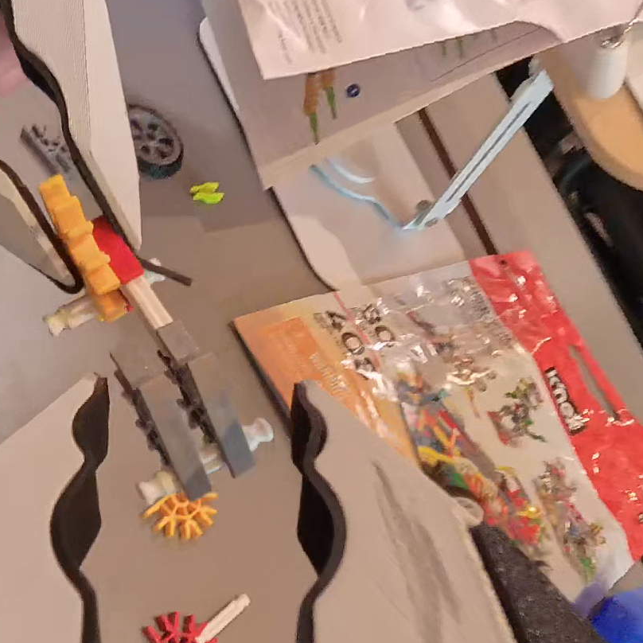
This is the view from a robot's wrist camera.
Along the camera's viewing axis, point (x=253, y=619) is 0.267 metres out.
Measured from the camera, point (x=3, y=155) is 0.318 metres away.
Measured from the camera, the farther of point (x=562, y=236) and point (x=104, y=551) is point (x=562, y=236).
